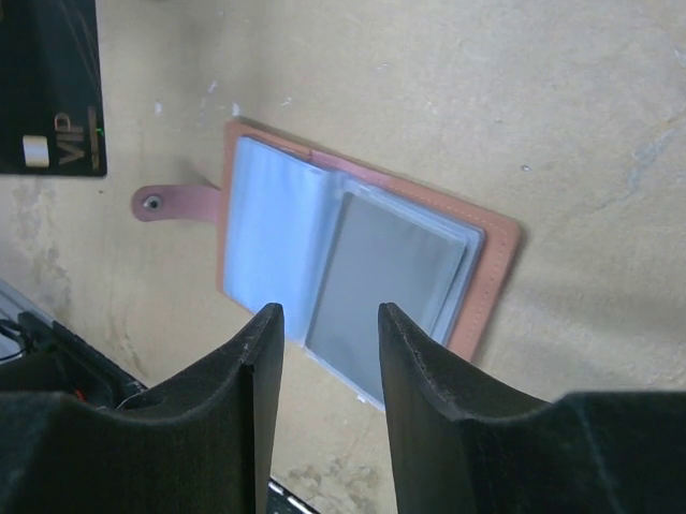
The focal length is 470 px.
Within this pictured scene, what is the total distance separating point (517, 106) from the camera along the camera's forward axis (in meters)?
0.164

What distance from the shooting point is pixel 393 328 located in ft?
0.381

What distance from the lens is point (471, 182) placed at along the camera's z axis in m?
0.180

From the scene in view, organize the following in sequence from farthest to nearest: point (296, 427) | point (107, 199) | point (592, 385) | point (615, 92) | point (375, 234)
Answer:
point (107, 199) > point (296, 427) > point (375, 234) > point (592, 385) > point (615, 92)

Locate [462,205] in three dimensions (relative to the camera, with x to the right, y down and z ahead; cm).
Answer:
(4.6, -2.0, 18.4)

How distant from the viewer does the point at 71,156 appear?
19.0 centimetres

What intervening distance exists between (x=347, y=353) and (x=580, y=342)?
3.98 inches

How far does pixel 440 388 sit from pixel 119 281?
0.351 metres

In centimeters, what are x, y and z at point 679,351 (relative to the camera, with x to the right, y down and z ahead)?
(10.9, 3.1, 15.2)

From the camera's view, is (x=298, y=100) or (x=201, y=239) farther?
(x=201, y=239)

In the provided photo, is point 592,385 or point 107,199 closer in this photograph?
point 592,385

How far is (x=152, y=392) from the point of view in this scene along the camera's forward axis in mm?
79

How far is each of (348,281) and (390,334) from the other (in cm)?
10.0

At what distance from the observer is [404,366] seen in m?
0.093

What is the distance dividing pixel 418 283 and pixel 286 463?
0.559 feet

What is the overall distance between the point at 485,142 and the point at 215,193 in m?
0.161

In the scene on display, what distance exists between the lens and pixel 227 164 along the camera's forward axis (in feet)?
0.837

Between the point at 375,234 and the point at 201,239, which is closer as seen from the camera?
the point at 375,234

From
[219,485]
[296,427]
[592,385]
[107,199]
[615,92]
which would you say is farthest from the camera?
[107,199]

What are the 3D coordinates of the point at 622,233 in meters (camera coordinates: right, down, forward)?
(0.092, -0.008, 0.154)

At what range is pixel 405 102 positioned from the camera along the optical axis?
0.189m

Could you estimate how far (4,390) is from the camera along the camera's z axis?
15.78 inches

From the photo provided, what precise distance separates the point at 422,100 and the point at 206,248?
16.7 cm
